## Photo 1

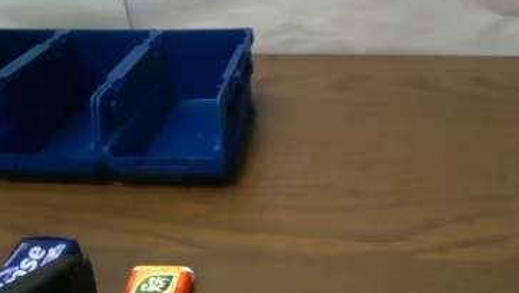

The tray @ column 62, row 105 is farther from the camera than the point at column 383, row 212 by 13.8 centimeters.
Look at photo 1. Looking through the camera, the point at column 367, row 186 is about 37.7 centimeters away.
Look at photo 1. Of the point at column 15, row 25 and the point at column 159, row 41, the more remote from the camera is the point at column 15, row 25.
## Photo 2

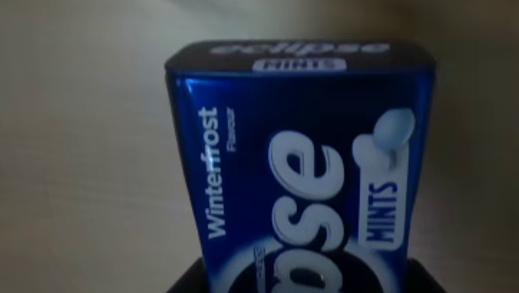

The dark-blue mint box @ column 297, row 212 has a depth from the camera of 6.8 centimeters.
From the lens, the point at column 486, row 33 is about 15.8 centimeters away.
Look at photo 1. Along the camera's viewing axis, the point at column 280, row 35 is 58.6 centimeters out.
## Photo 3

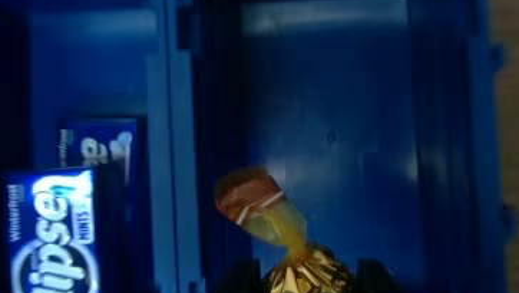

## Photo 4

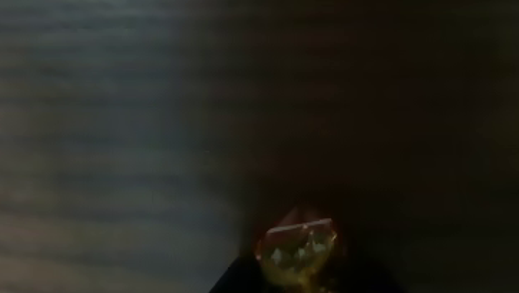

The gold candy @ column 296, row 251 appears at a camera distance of 7.9 centimeters.
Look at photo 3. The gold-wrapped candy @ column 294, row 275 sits 8.5 centimeters from the camera.
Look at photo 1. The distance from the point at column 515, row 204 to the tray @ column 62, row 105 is 42.3 centimeters.
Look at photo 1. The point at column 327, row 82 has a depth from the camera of 53.3 centimeters.
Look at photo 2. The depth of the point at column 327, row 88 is 6.2 centimeters.
